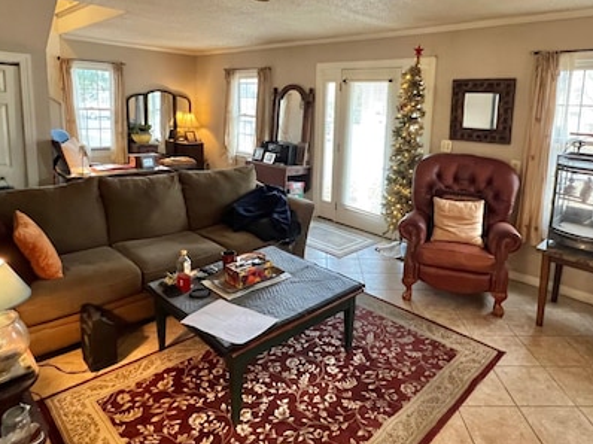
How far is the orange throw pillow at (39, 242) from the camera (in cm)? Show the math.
Edge pixels: (15, 210), (59, 278)
Physical span ≈ 44.8 cm
Apparent span = sqrt((59 - 15)^2 + (278 - 210)^2) = 81 px
Focal length ≈ 400 px
Distance = focal length * physical span / apparent span = 400 * 44.8 / 81 = 221.2 cm
